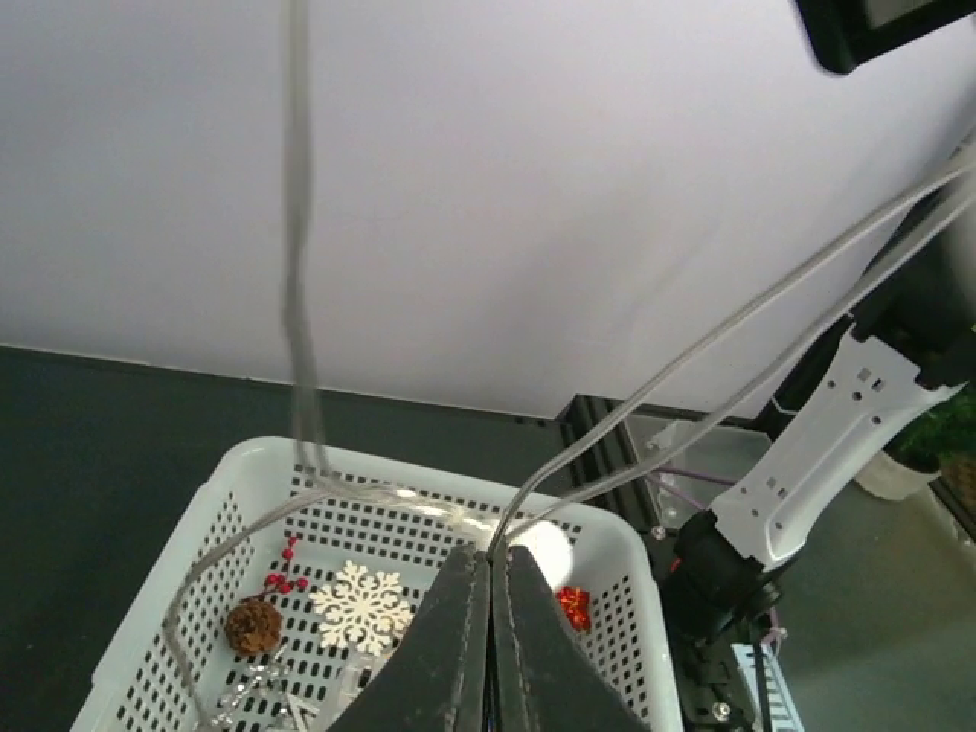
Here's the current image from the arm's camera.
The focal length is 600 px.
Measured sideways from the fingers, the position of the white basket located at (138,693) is 20.5cm left.
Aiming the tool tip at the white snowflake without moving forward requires 10.5cm left and 32.1cm down.
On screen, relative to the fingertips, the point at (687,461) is higher.
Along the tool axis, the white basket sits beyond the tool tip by 15.2cm.
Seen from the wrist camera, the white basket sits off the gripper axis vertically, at 24.3cm down.
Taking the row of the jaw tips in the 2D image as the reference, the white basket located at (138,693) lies below it.
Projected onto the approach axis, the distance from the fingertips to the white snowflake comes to 28.2cm.
